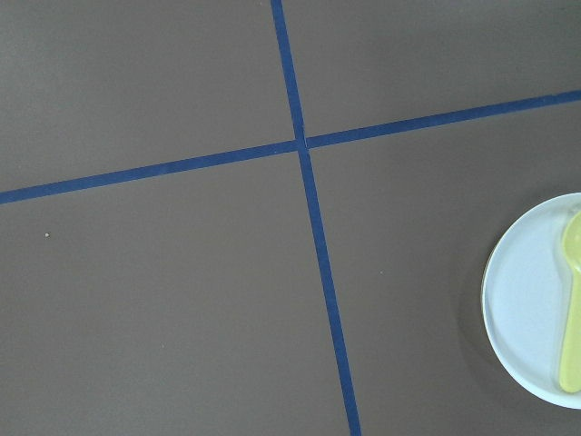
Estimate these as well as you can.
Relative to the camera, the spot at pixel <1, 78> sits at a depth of 366 mm.
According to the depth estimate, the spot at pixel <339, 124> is 375 mm from the camera.
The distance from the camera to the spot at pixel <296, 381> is 369 mm.
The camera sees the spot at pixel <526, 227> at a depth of 367 mm.
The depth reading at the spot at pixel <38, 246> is 364 mm.
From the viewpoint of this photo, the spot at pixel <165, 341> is 366 mm away.
